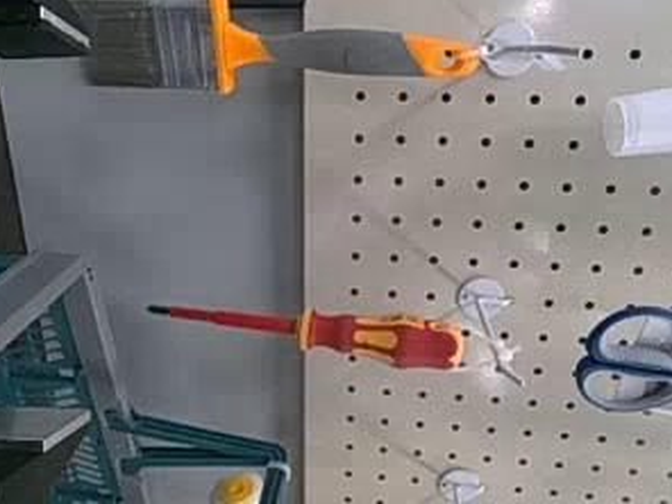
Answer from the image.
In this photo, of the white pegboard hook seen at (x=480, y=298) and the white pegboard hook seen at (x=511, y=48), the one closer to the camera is the white pegboard hook seen at (x=511, y=48).
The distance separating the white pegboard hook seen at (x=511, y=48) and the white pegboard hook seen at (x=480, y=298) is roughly 174 mm.
